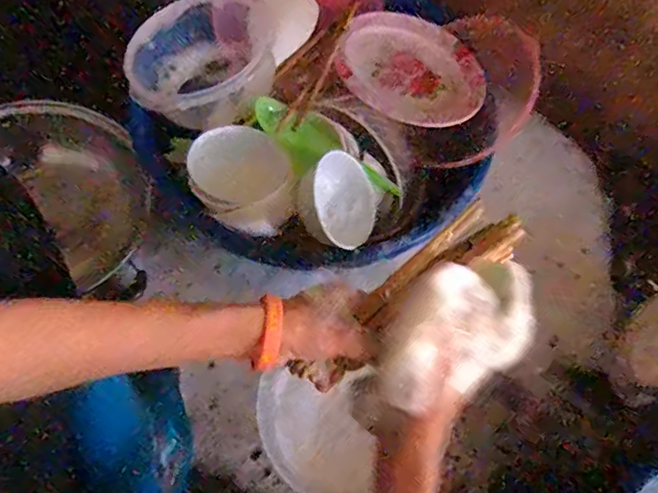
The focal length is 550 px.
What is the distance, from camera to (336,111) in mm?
696

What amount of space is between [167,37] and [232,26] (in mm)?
84

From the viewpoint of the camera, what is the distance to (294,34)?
0.730 m

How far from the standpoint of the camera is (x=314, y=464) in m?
0.620

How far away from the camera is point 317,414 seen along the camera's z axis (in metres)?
0.641

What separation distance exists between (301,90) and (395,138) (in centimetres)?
13.3

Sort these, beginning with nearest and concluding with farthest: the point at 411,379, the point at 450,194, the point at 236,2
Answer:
the point at 411,379, the point at 450,194, the point at 236,2

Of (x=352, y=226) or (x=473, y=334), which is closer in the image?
(x=473, y=334)

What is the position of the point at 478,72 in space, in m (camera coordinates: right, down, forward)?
(0.187, -0.217, 0.683)

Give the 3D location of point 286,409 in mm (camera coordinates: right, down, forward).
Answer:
(-49, 189, 640)

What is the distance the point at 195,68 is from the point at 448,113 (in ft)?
1.078

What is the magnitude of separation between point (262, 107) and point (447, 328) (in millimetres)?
369

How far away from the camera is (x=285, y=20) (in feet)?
2.402

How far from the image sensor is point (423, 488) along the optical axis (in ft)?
1.309

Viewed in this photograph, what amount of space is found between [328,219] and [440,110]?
0.198m

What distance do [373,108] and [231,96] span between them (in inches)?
7.00

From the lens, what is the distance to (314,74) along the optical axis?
2.336 ft

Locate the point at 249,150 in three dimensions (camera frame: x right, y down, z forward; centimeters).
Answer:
(-8.9, -10.9, 62.9)

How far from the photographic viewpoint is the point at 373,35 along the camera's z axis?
0.744 meters

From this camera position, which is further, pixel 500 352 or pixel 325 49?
pixel 325 49

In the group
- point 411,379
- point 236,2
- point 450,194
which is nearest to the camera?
point 411,379

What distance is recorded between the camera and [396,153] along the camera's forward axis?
683 millimetres
